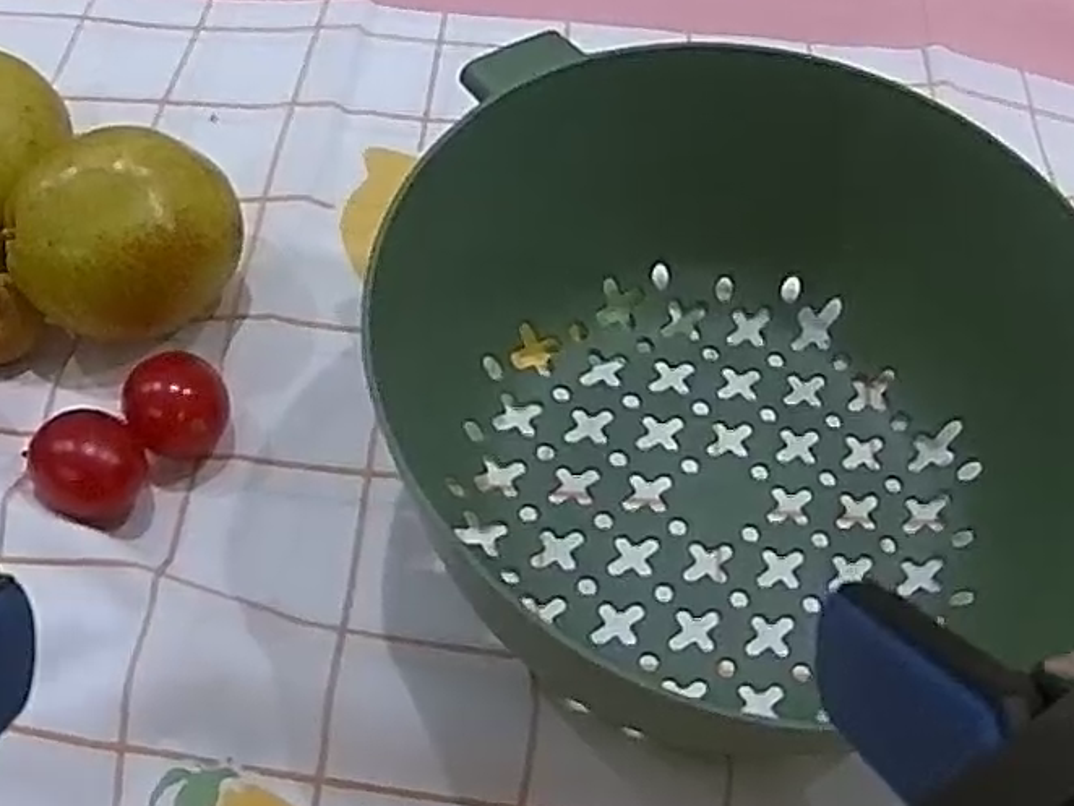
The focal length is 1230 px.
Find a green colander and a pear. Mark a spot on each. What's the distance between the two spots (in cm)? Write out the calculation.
Green colander: pixel (722, 331), depth: about 36.5 cm
Pear: pixel (119, 229), depth: about 32.6 cm
Difference in the image plane: about 17.6 cm
Depth difference = 36.5 - 32.6 = 3.9 cm
Straight-line distance = sqrt(difference in the image plane^2 + depth difference^2) = sqrt(17.6^2 + 3.9^2) = 18.0 cm
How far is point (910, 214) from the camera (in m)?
0.332
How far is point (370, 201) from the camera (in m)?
0.397
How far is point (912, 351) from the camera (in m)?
0.344
